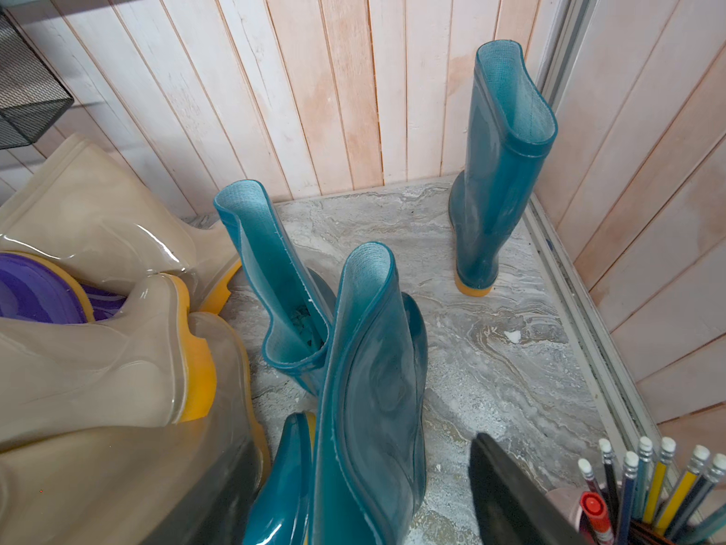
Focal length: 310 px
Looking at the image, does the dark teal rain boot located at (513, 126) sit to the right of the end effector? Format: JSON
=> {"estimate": true}
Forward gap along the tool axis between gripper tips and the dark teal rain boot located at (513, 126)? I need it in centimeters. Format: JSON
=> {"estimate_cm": 23.5}
